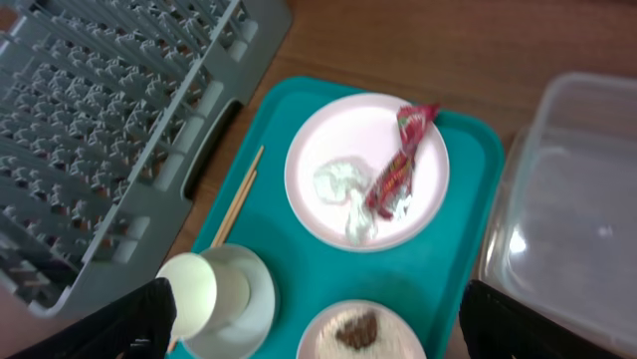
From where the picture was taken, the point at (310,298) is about 36.1 cm away.
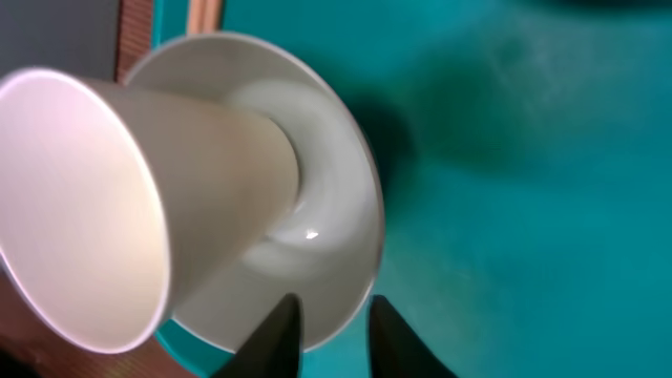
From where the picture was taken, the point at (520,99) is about 12.7 cm away.
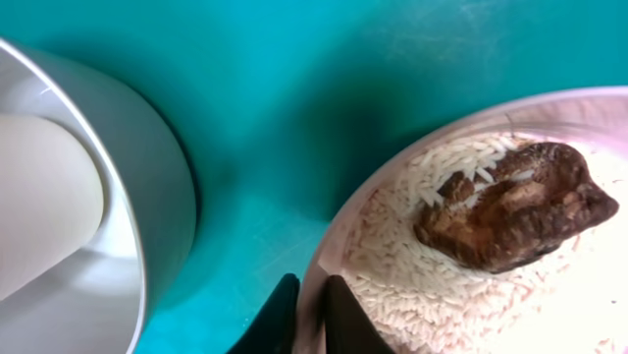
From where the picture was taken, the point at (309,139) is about 11.3 cm away.
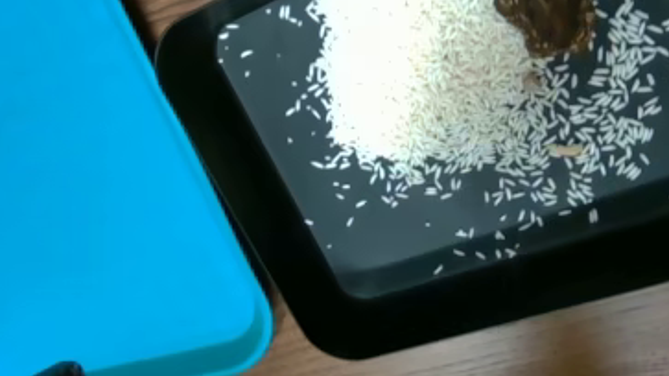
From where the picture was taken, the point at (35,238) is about 37.6 cm away.
